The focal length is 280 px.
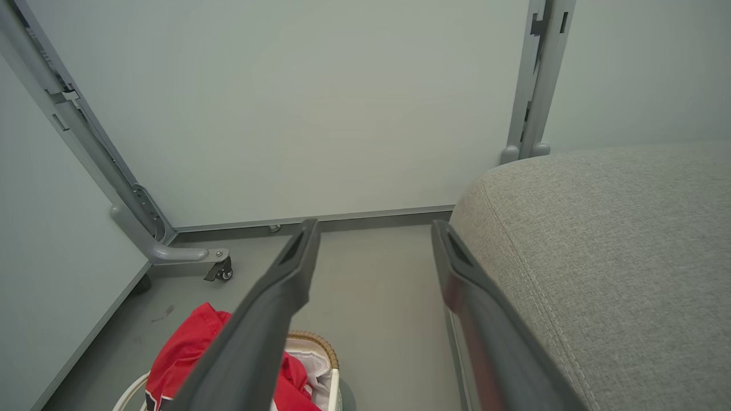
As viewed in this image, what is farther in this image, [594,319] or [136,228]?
[136,228]

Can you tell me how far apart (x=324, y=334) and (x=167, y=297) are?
46.4 cm

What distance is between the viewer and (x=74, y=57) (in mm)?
559

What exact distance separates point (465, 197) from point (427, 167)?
0.291 meters

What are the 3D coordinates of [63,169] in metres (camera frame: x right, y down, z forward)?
(-0.607, -0.074, 0.538)

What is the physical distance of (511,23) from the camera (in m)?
0.518

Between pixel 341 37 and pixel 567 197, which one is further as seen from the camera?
pixel 341 37

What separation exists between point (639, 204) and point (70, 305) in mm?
923

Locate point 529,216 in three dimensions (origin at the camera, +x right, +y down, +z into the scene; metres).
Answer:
(0.182, 0.011, 0.307)

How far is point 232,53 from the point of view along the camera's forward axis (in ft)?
1.835

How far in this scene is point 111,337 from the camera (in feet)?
2.152

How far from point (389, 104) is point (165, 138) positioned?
54.4cm

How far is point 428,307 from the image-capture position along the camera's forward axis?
0.611 meters

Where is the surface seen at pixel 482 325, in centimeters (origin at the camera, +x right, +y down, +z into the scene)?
(2.9, 2.9, 6.8)

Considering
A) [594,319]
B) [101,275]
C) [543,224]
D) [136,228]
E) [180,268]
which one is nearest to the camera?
[594,319]

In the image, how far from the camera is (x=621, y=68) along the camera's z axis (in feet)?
1.790

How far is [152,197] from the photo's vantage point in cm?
77.8

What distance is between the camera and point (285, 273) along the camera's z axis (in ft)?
0.271

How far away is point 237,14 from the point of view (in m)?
0.517

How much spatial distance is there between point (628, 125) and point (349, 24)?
654 millimetres

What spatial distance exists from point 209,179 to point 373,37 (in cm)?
53.6

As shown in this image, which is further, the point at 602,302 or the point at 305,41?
the point at 305,41

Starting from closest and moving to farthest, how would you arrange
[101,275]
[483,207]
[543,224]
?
1. [543,224]
2. [483,207]
3. [101,275]
